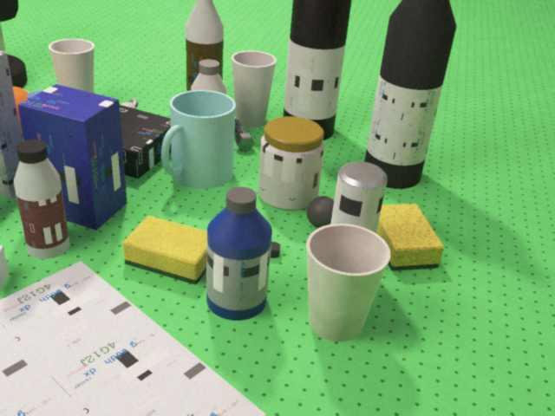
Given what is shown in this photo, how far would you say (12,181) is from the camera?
798 mm

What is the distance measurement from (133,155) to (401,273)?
0.396m

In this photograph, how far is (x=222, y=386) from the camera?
0.578 m

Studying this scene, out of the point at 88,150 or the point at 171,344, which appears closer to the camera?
the point at 171,344

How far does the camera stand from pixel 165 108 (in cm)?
106.6

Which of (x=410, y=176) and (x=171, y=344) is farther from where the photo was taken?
(x=410, y=176)

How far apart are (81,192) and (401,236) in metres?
0.388

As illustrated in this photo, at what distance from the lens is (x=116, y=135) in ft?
2.462

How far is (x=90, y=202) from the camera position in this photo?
2.435 ft

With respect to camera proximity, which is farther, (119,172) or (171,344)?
(119,172)

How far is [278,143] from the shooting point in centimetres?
77.8

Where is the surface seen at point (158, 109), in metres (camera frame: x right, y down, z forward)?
(-0.206, -0.170, 1.061)

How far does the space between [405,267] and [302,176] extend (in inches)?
6.92

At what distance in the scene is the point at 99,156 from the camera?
0.726 metres

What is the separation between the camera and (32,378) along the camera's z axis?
0.571 metres

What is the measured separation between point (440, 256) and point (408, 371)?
17.8 centimetres

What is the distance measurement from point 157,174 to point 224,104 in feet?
0.457

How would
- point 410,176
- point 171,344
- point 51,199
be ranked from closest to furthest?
1. point 171,344
2. point 51,199
3. point 410,176

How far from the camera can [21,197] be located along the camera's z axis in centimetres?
66.8

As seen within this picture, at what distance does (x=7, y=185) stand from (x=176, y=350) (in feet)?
1.160

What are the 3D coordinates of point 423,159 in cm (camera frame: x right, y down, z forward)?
(21.2, -7.1, 89.1)

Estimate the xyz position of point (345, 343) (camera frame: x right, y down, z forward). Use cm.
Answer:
(7.0, 14.0, 63.6)

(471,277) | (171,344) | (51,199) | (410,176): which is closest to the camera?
(171,344)
